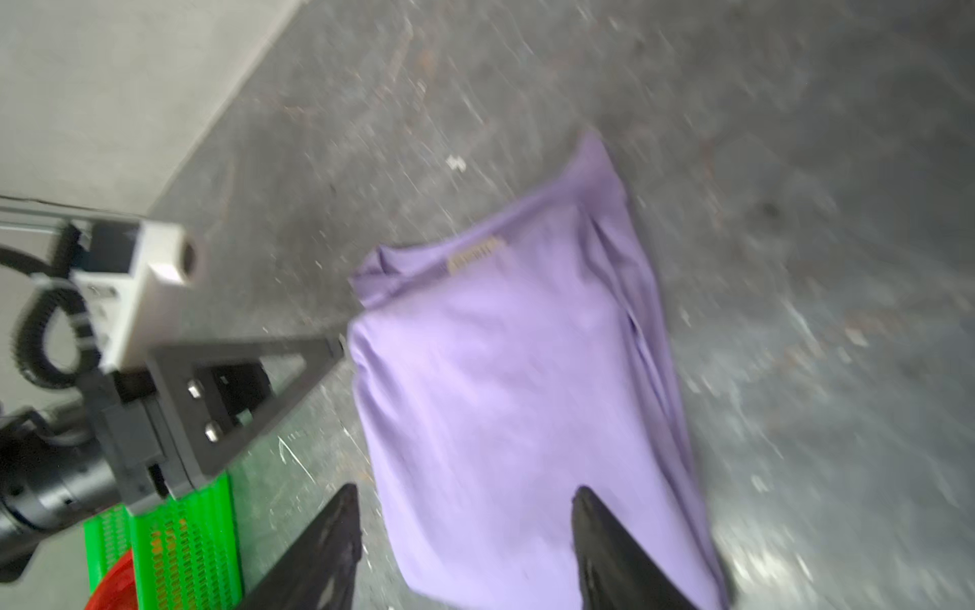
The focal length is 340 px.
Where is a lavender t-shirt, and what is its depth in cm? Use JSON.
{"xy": [519, 399], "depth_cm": 17.6}
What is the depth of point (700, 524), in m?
0.16
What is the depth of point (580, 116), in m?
0.18
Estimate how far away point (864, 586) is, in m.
0.13
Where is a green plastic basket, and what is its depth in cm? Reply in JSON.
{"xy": [181, 539], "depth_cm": 37.5}
